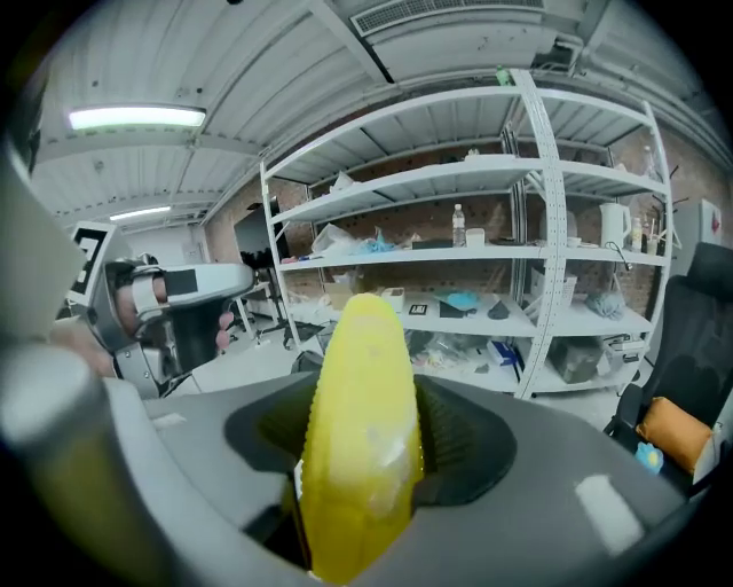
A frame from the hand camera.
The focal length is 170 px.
The range from the camera to the surface at (x=417, y=188) is 102.1cm.
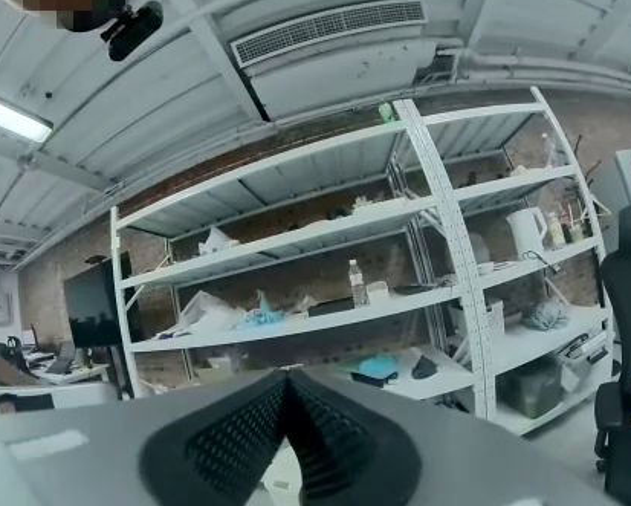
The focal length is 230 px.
The range from the camera to the surface at (x=278, y=214) is 168.8cm.
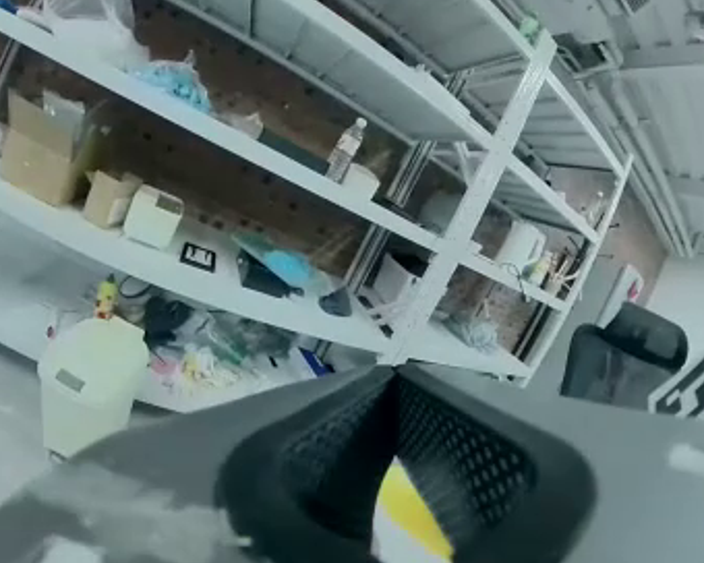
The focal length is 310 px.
The range from the camera to the surface at (x=390, y=147) is 142.0cm.
